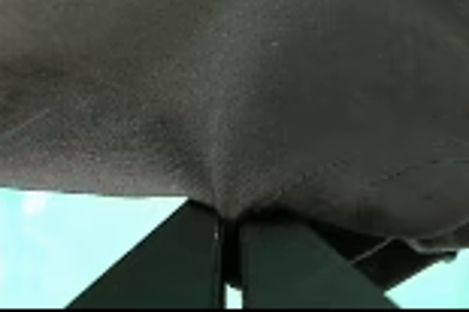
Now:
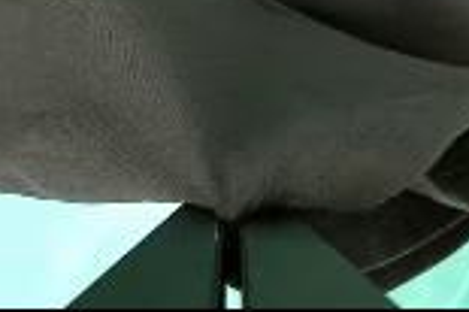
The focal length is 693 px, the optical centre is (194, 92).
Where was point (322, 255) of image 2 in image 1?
on the gripper
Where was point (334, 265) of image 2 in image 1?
on the gripper
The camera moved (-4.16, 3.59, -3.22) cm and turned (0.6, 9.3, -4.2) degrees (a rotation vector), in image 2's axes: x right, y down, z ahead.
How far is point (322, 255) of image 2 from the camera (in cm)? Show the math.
Match in image 1: it moves with the camera, so can't triangulate
Depth: about 12.1 cm
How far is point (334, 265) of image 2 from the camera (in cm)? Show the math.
Match in image 1: it moves with the camera, so can't triangulate
Depth: about 11.7 cm
